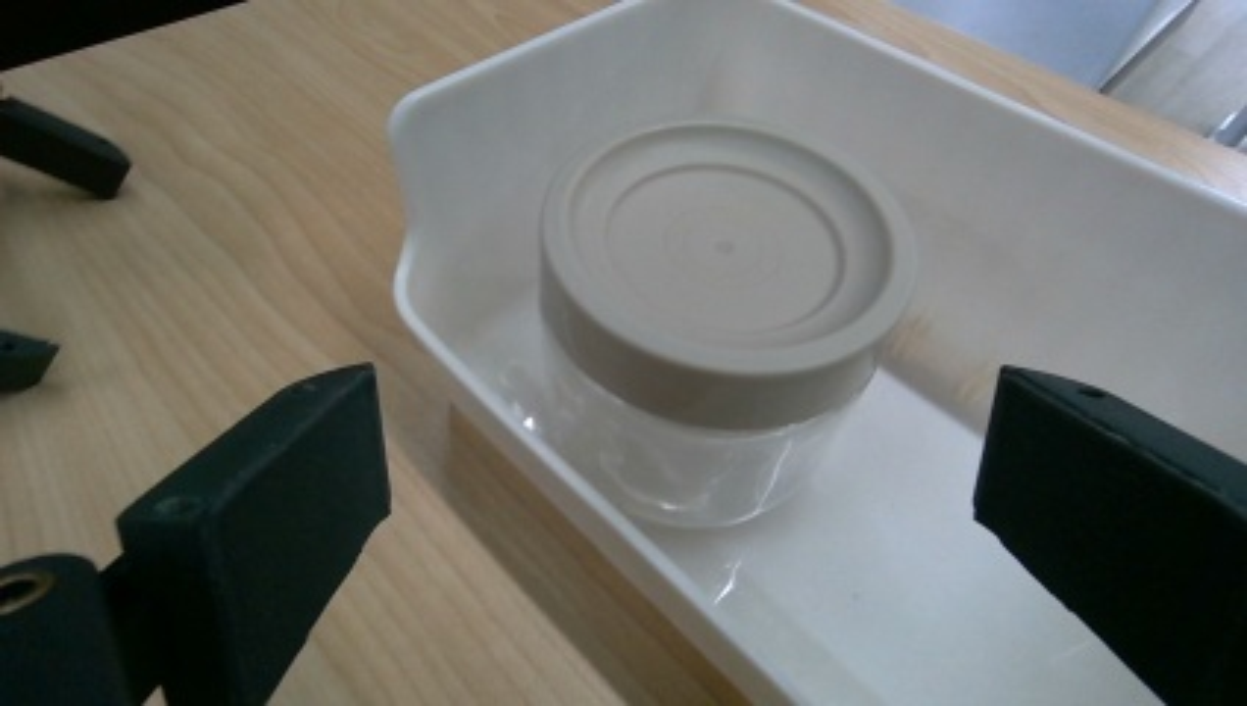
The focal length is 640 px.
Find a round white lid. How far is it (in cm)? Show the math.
Location: (730, 257)
Endpoints: (545, 200), (875, 340)
Size in the image = √((875 − 545)² + (340 − 200)²) = 358 px
Actual size ≈ 7.2 cm
Distance from the camera = focal length × actual size ÷ size in the image = 640 × 7.2 ÷ 358 = 12.9 cm
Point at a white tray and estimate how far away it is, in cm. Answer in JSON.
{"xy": [854, 601], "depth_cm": 17.3}
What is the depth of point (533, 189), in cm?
20.0
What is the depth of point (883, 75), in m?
0.182
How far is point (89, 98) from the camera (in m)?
0.303
